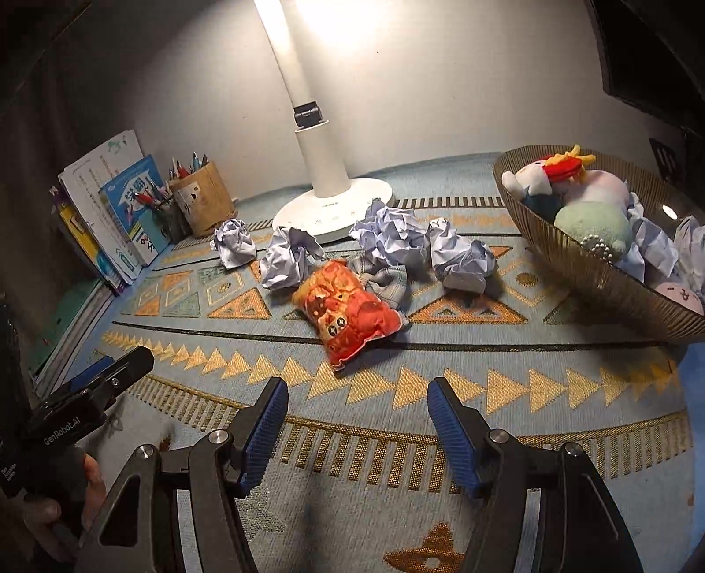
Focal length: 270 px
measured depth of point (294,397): 6 in
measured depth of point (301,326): 8 in
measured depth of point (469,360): 6 in
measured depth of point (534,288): 7 in
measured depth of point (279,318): 9 in
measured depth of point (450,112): 11 in
